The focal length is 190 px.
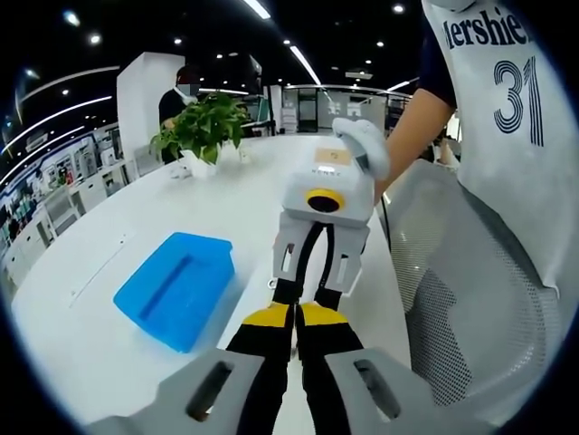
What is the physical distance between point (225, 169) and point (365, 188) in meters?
0.74

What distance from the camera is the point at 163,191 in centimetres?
60.1

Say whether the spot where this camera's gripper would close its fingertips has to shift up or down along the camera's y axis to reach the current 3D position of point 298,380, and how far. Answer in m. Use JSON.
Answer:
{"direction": "down", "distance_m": 0.103}

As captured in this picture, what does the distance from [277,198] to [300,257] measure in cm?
34.6

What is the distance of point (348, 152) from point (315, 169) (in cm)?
3.0

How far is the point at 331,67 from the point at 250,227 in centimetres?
560.0

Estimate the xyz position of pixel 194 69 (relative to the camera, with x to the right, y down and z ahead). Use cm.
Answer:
(-89.2, -134.0, 115.7)

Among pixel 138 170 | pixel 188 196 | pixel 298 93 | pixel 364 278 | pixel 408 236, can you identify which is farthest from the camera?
pixel 298 93

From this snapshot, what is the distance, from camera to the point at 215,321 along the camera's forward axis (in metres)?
0.20

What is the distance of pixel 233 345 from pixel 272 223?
0.34m

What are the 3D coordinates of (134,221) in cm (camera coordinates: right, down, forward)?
(-46.4, 1.1, 41.7)

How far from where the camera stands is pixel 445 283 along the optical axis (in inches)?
8.14

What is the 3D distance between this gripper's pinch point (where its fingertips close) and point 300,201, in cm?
7.5

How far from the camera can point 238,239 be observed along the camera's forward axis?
34.9cm

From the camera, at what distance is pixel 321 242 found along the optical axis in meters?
0.33

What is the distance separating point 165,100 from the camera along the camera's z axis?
3.652 ft

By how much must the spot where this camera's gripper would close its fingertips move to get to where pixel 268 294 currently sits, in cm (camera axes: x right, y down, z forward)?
(-3.7, 4.4, 12.6)

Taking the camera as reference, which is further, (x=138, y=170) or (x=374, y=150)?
(x=138, y=170)

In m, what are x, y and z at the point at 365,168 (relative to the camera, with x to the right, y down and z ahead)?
(0.054, -0.037, 0.132)

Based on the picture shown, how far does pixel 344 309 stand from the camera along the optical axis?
214 millimetres

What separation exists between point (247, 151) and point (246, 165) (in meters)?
0.08

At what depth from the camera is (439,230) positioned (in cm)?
25.0

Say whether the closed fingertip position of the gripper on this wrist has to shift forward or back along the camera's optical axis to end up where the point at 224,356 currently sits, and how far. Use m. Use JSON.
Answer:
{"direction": "back", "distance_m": 0.064}

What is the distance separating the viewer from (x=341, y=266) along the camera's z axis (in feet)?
0.51

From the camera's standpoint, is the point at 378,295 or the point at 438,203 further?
the point at 438,203

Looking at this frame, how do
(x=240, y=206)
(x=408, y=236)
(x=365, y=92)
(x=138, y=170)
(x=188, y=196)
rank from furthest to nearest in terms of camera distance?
(x=365, y=92) > (x=138, y=170) > (x=188, y=196) > (x=240, y=206) > (x=408, y=236)

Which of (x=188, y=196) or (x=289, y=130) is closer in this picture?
(x=188, y=196)
